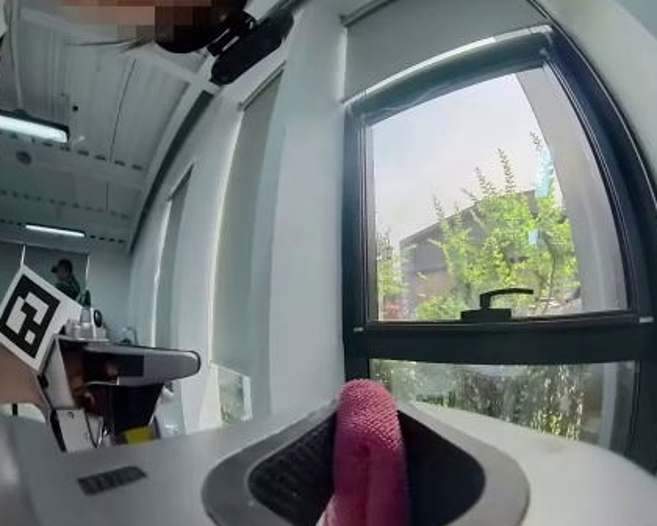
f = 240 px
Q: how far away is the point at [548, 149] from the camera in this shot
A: 45.7 centimeters
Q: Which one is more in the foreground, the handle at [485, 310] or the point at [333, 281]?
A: The handle at [485, 310]
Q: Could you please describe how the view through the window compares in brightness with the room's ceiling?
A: The view through the window is much brighter than the ceiling, with a pale, washed-out sky.
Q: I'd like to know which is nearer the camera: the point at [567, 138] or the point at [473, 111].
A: The point at [567, 138]
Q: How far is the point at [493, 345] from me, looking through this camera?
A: 41.1 centimeters
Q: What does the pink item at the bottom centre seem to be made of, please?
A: Textured fabric, like a cloth
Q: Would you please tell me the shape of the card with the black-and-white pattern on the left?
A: It is square and appears tilted.
